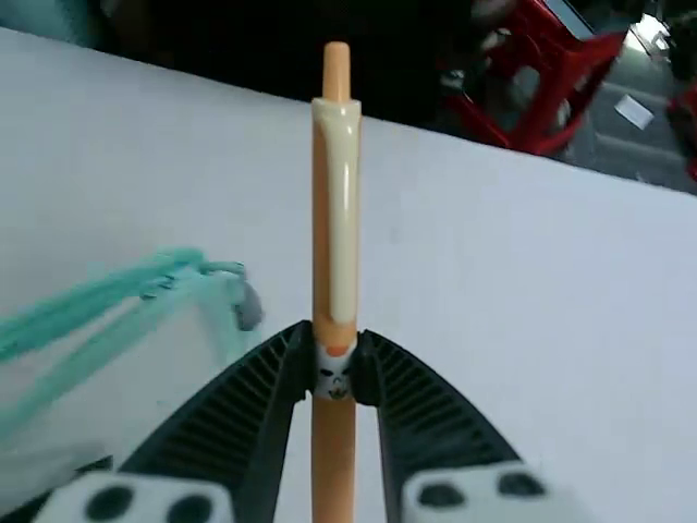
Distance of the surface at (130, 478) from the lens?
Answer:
Roughly 75 mm.
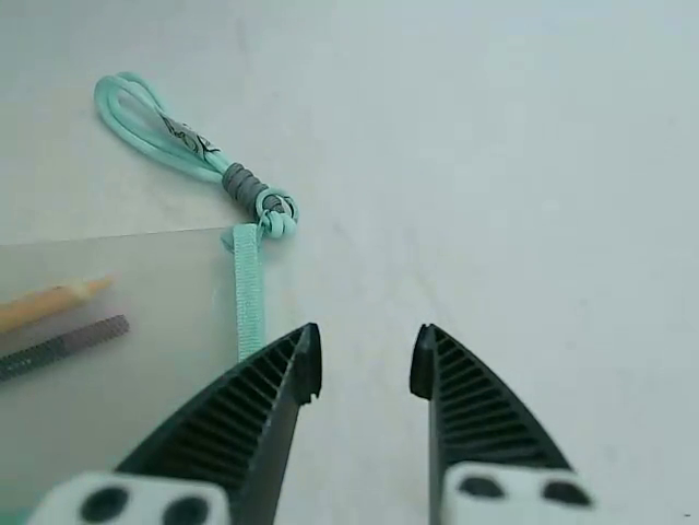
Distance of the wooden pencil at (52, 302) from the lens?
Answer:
Roughly 243 mm.
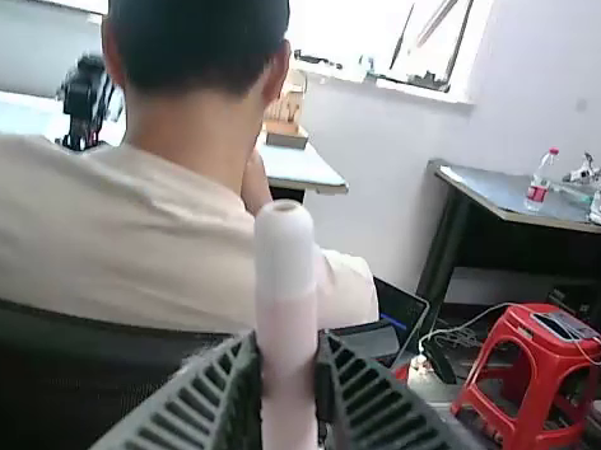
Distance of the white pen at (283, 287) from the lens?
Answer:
Roughly 120 mm.
